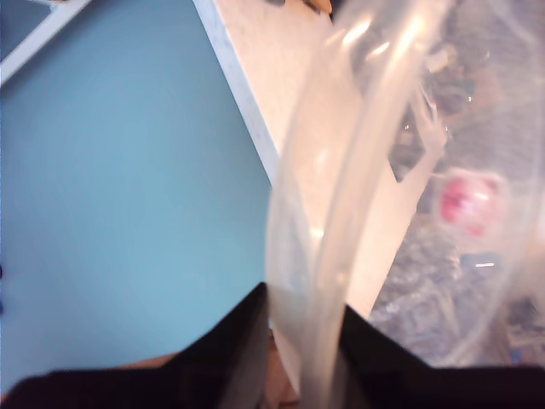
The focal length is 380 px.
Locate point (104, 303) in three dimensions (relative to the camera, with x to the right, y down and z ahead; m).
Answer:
(-0.244, 0.125, 0.531)

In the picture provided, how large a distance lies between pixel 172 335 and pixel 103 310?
117 mm

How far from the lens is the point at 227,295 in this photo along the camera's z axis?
1.440 ft

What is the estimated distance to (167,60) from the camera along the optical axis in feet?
1.276

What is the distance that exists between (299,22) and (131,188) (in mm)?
313

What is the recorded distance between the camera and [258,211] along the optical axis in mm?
390

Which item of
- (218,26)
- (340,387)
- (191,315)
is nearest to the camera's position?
(340,387)

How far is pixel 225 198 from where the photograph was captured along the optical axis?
406 mm

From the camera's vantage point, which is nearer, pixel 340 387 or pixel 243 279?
pixel 340 387

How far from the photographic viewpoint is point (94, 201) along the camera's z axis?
0.484 meters

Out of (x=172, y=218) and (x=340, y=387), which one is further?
(x=172, y=218)

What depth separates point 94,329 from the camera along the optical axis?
54.9 cm

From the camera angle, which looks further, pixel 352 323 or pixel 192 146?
pixel 192 146

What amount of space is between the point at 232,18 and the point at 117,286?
1.189 feet

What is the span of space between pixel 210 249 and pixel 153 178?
0.346 feet

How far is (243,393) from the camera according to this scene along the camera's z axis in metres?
0.093

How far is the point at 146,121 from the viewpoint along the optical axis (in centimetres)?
42.4

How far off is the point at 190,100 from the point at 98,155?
154 millimetres

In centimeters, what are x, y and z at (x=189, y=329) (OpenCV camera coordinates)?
(-11.5, 14.5, 47.8)

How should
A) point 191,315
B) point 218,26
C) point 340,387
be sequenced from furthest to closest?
point 191,315 > point 218,26 > point 340,387

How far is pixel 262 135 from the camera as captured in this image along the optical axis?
349 mm

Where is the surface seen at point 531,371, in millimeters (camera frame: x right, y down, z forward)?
(37, 23, 57)
